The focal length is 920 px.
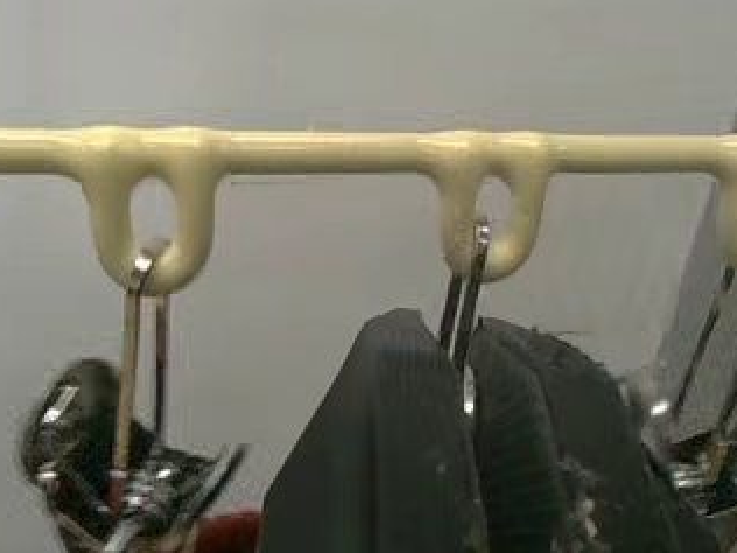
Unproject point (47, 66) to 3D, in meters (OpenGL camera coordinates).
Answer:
(-0.202, 0.132, -0.581)

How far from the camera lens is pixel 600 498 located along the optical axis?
0.224 ft

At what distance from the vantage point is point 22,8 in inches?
22.10

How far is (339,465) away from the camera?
0.233 feet

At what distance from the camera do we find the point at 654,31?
69.4 cm

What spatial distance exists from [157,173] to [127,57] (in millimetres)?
510

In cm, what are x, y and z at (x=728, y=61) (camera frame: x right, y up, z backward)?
(28.7, 17.0, -72.7)

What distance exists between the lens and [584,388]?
0.079 m

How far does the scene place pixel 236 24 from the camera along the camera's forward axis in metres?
0.601

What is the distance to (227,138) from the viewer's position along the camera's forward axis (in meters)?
0.119

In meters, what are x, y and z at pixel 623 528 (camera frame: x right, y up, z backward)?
(0.019, -0.018, -0.066)

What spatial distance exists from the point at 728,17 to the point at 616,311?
25.9 centimetres

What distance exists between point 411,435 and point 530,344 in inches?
0.82

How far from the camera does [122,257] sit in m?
0.119

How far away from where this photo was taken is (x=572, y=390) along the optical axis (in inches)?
3.10
